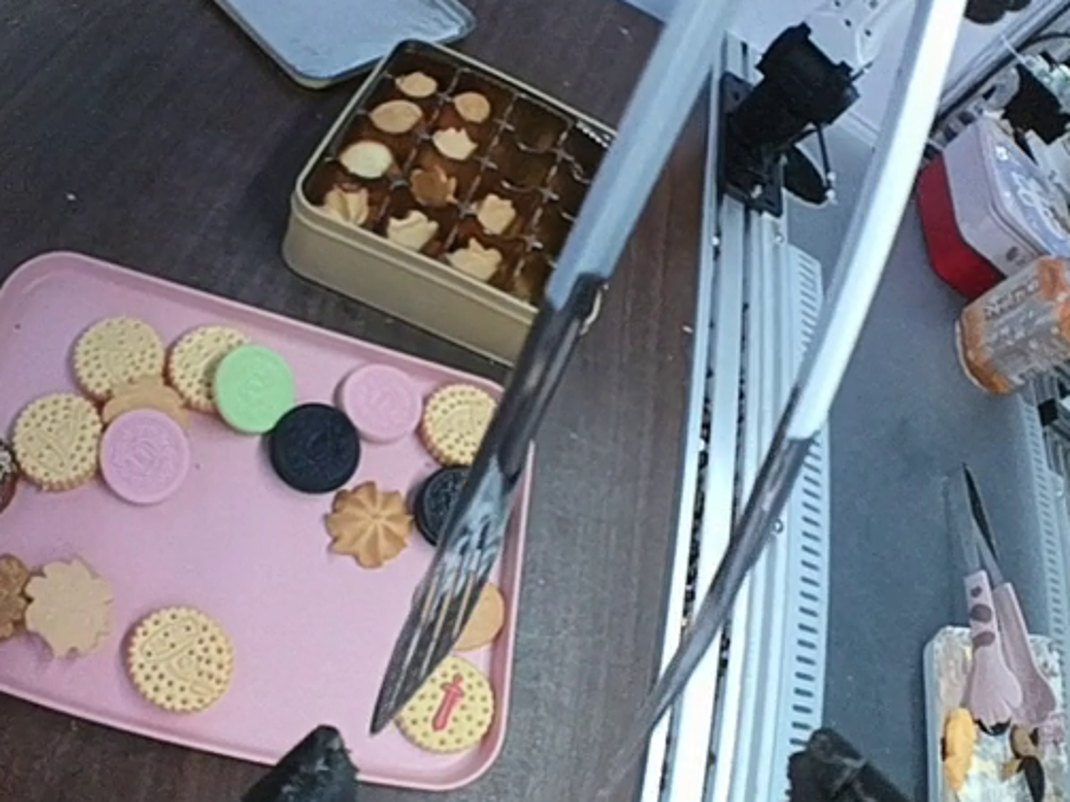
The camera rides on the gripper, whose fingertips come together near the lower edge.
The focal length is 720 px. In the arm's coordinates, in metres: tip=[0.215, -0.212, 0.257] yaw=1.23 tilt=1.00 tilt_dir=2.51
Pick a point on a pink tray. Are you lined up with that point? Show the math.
Pink tray: pixel (235, 547)
Spot straight below the gripper: (351, 755)
Offset right in the image ~ -0.067 m
Offset up in the image ~ 0.090 m
Image right, in the arm's axes = (cos(yaw), sin(yaw)) = (cos(1.23), sin(1.23)) = (0.334, 0.942)
Image up, in the arm's axes = (-sin(yaw), cos(yaw)) = (-0.942, 0.334)
Move = offset right * image right + offset up * image up = -0.067 * (0.334, 0.942) + 0.090 * (-0.942, 0.334) = (-0.107, -0.033) m
Target = tip + move = (0.215, -0.212) + (-0.107, -0.033) = (0.108, -0.245) m
Distance to move = sqrt((-0.107)**2 + (-0.033)**2) = 0.112 m
Lined up (within 0.02 m)? 0.112 >= 0.02, so no
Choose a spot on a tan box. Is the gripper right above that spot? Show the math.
Tan box: pixel (498, 207)
Spot straight below the gripper: (351, 755)
Offset right in the image ~ 0.041 m
Offset up in the image ~ 0.309 m
Image right, in the arm's axes = (cos(yaw), sin(yaw)) = (cos(1.23), sin(1.23)) = (0.334, 0.942)
Image up, in the arm's axes = (-sin(yaw), cos(yaw)) = (-0.942, 0.334)
Move = offset right * image right + offset up * image up = 0.041 * (0.334, 0.942) + 0.309 * (-0.942, 0.334) = (-0.277, 0.142) m
Target = tip + move = (0.215, -0.212) + (-0.277, 0.142) = (-0.062, -0.070) m
Distance to move = sqrt((-0.277)**2 + 0.142**2) = 0.311 m
Lined up (within 0.02 m)? 0.311 >= 0.02, so no
